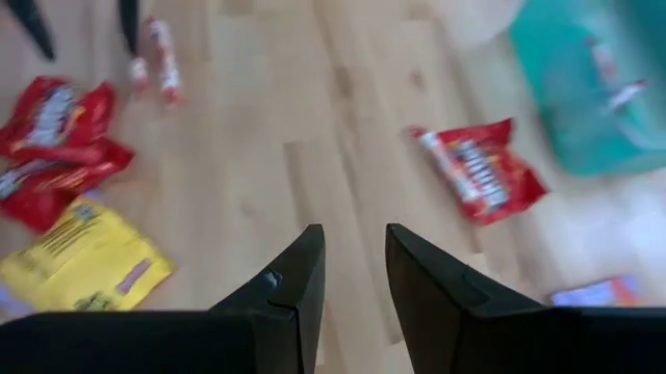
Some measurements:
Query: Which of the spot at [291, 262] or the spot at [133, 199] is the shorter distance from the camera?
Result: The spot at [291, 262].
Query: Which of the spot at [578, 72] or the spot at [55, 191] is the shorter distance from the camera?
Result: The spot at [55, 191].
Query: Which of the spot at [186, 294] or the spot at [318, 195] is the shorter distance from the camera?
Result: The spot at [186, 294].
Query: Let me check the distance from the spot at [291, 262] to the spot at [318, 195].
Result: Around 17.1 cm.
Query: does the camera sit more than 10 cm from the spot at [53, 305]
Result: Yes.
